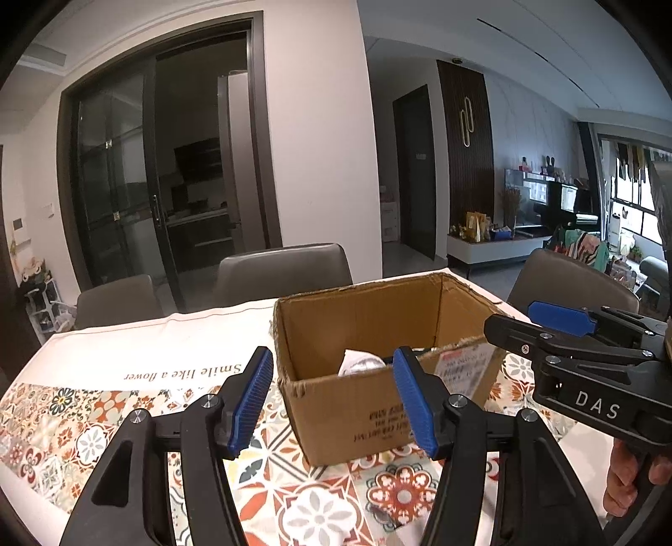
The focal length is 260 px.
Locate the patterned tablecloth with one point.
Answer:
[84, 424]

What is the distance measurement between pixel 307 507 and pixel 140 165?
1.778 m

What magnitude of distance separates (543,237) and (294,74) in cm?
306.1

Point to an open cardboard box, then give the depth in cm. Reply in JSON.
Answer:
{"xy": [357, 319], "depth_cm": 33.6}

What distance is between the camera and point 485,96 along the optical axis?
1902mm

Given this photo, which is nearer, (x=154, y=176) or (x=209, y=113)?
(x=154, y=176)

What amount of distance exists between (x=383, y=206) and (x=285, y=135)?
2492 mm

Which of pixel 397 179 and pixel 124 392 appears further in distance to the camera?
pixel 397 179

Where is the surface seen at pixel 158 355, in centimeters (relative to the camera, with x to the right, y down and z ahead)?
(-37.2, 14.9, 44.7)

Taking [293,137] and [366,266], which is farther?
[366,266]

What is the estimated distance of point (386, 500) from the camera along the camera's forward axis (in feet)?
0.637

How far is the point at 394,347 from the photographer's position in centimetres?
36.8

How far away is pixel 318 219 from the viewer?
1413 millimetres

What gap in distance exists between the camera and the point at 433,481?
0.673 ft

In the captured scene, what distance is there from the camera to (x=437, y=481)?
0.667 feet

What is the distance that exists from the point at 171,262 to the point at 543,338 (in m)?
1.722

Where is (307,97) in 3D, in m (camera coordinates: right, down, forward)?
(-0.137, -1.020, 1.122)

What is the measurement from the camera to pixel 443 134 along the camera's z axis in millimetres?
2122

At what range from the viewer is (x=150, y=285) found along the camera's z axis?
0.624m
